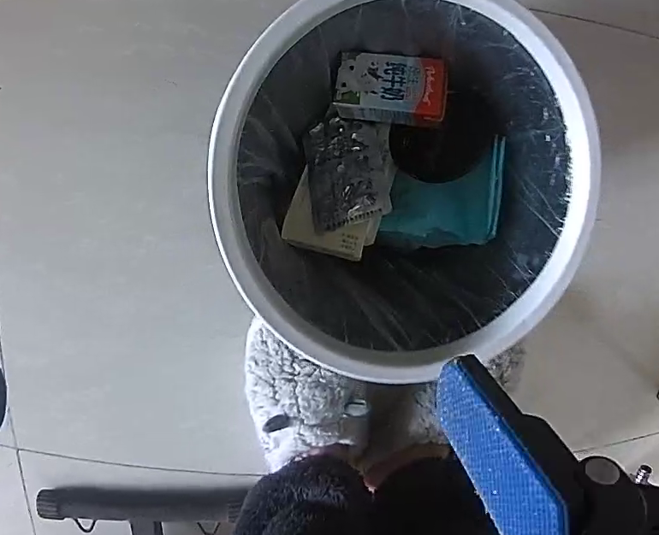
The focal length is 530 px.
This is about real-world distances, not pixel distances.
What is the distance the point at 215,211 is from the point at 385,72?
0.652 feet

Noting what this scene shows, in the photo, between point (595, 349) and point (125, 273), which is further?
point (595, 349)

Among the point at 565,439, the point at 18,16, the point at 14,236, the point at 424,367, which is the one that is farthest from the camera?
the point at 565,439

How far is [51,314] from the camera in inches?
22.03

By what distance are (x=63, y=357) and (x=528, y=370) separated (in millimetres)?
595

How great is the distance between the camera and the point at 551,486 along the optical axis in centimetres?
7.9

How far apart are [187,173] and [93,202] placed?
11.1 centimetres

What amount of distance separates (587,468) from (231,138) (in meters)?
0.247

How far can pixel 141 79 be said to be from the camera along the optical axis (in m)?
0.506

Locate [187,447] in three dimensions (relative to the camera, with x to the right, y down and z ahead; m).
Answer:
(-0.172, 0.234, 0.627)

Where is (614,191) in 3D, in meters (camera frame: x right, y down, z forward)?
(0.383, -0.086, 0.617)

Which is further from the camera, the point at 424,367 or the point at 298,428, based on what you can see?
the point at 298,428

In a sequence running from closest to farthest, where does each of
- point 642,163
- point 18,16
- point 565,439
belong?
point 18,16 < point 642,163 < point 565,439

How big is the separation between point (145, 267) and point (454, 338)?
36.2 cm

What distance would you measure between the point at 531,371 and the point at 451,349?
393 millimetres

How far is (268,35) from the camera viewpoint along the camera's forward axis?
0.876 ft

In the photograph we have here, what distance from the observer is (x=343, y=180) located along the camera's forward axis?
41.9 centimetres

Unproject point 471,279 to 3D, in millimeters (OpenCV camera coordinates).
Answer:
(108, 10, 388)

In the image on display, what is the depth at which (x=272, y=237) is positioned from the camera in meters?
0.390

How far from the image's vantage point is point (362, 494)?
0.463 m

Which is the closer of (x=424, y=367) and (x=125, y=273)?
(x=424, y=367)

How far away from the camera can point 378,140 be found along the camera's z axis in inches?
16.59

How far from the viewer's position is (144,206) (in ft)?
1.778
